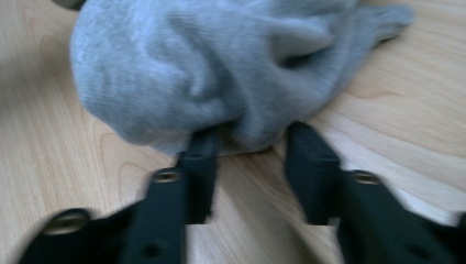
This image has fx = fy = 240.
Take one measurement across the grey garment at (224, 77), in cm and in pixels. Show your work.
Actual span ~ 12.5 cm
Endpoints: (75, 77), (351, 77)
Span in pixels = 351 - 75 = 276 px
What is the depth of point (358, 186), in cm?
6.6
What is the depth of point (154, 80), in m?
0.08
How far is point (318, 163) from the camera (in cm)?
7.1
